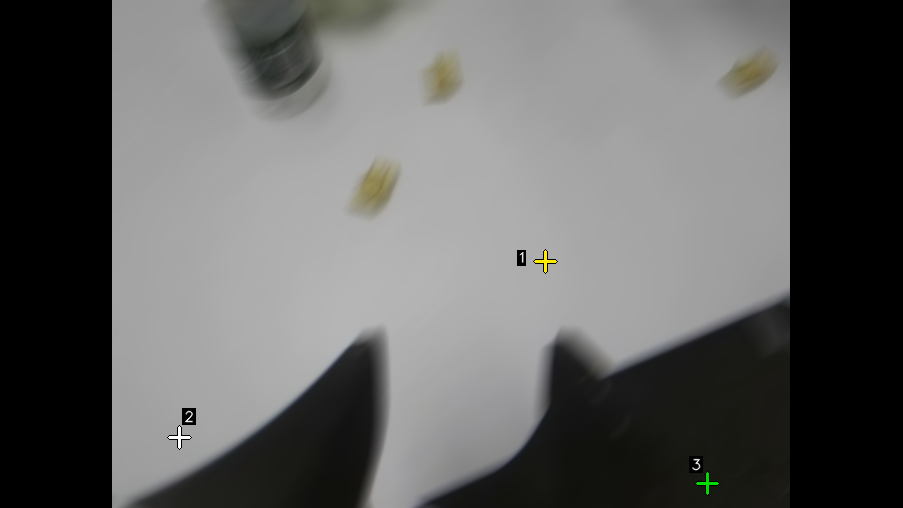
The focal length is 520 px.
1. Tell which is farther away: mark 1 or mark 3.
Probably mark 1.
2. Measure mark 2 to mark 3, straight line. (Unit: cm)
33.6 centimeters or so.
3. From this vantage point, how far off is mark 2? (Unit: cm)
It's roughly 32.1 centimeters from the lens.
